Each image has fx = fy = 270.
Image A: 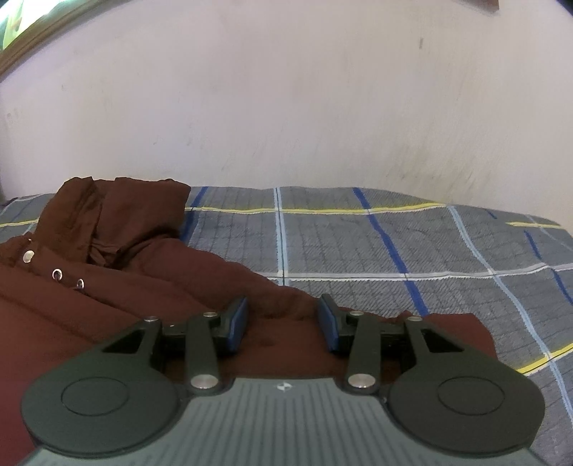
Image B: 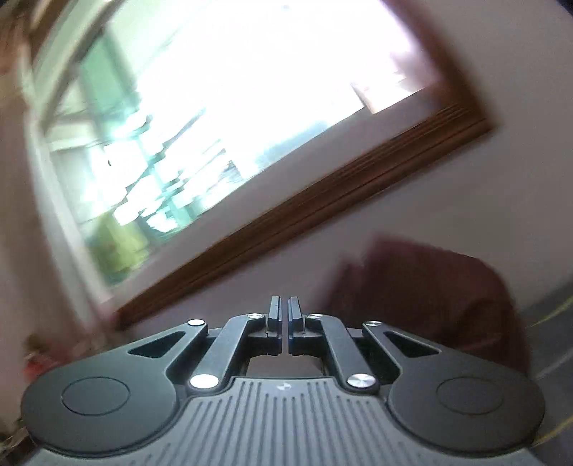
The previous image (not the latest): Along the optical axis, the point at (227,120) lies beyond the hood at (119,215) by 14.4 cm.
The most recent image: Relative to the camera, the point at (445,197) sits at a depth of 37.1 cm.
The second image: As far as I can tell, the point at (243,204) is 51.5 cm from the camera.
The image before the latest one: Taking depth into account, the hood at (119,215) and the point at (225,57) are 25.1 cm apart.
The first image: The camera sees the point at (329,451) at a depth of 3.8 cm.
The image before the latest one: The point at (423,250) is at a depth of 24.1 cm.
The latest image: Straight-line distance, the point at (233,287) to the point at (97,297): 51.6 cm.
